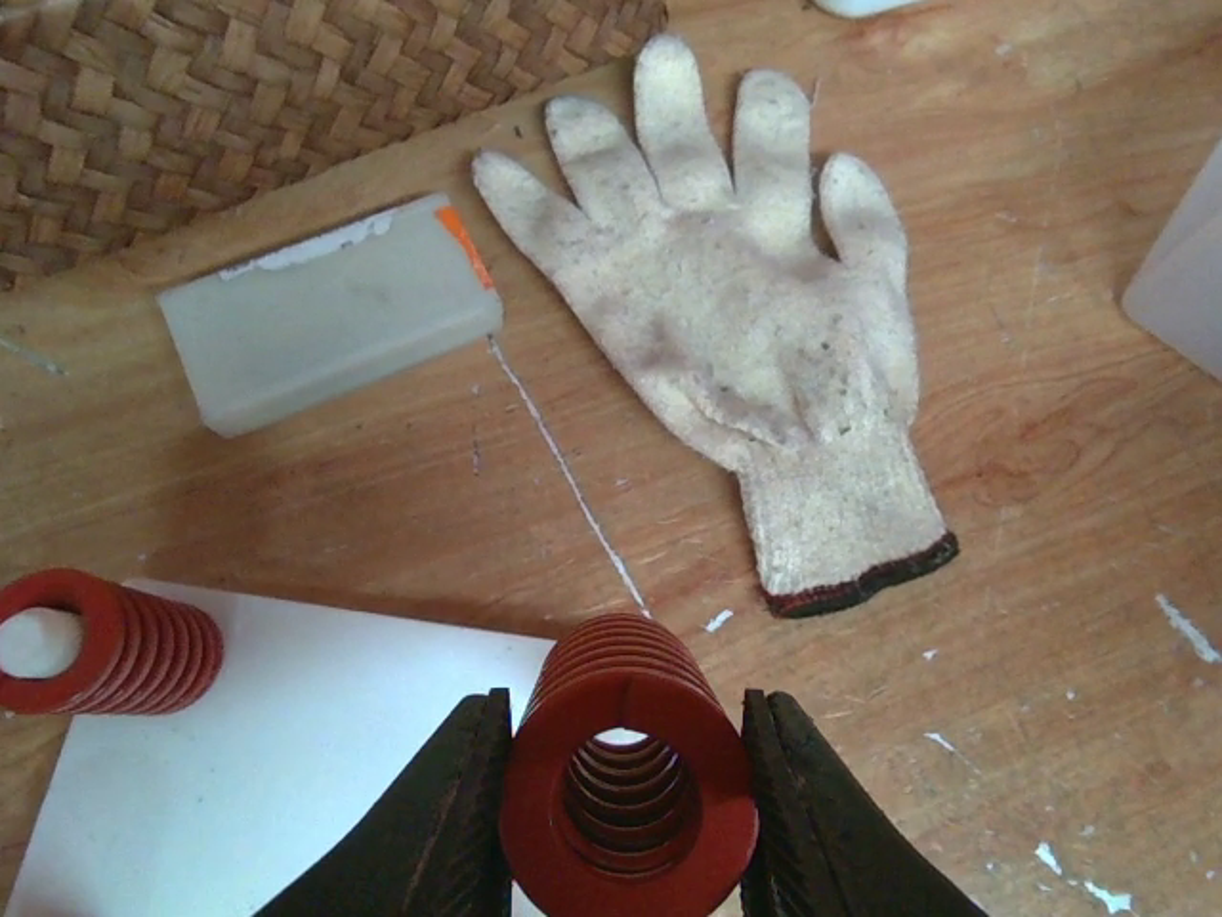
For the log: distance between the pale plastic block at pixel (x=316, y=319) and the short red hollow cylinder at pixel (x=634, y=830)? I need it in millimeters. 195mm
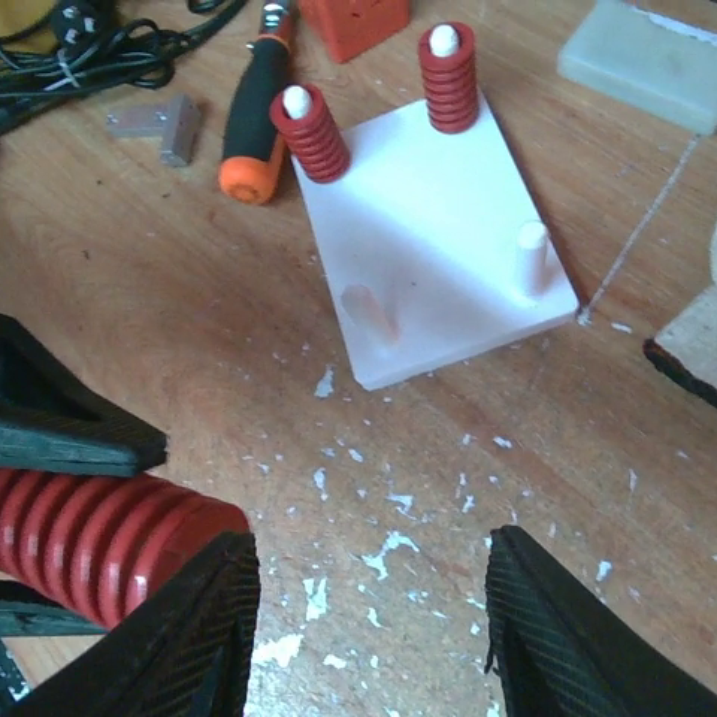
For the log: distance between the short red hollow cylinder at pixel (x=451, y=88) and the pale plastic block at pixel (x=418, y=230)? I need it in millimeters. 75mm
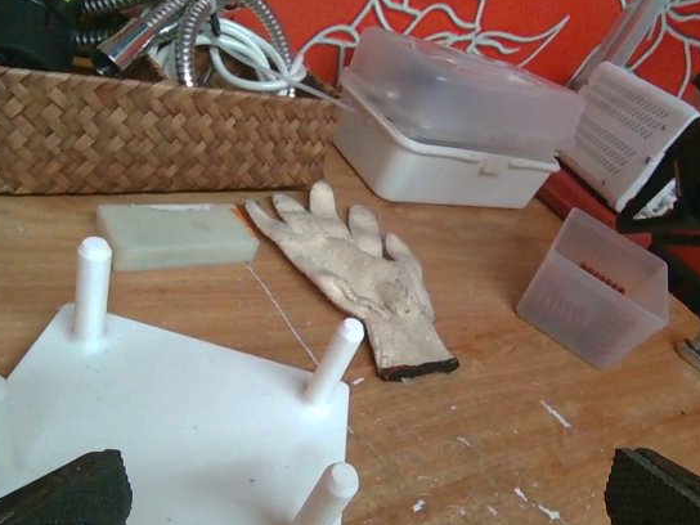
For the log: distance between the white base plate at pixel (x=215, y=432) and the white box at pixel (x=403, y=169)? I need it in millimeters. 342mm
